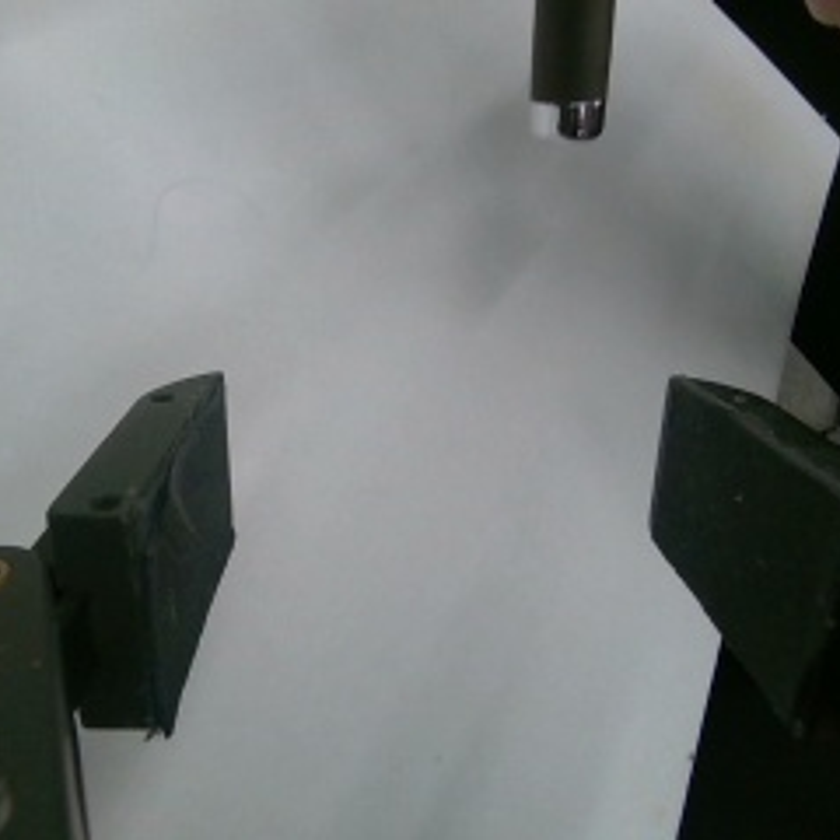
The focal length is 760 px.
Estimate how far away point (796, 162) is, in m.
0.394
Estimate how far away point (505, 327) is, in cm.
23.6
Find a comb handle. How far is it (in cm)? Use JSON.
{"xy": [572, 64], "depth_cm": 17.8}
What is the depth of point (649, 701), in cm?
20.4
